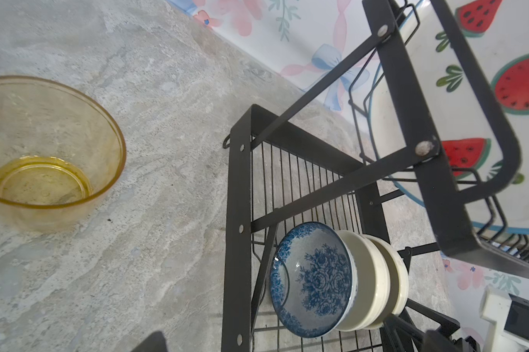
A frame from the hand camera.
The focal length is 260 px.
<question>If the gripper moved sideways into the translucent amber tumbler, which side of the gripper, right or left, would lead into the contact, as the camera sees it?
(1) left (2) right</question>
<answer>1</answer>
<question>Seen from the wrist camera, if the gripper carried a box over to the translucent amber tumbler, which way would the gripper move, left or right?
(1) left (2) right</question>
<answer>1</answer>
